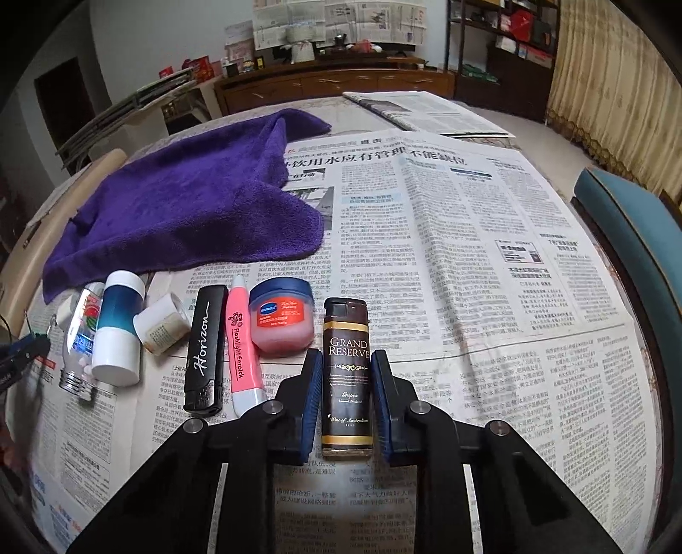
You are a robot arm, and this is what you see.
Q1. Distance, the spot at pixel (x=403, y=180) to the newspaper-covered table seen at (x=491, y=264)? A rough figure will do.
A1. 11cm

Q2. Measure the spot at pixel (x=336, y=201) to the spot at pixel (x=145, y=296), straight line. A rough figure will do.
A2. 17cm

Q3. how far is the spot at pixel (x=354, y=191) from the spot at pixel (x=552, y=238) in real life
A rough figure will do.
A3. 18cm

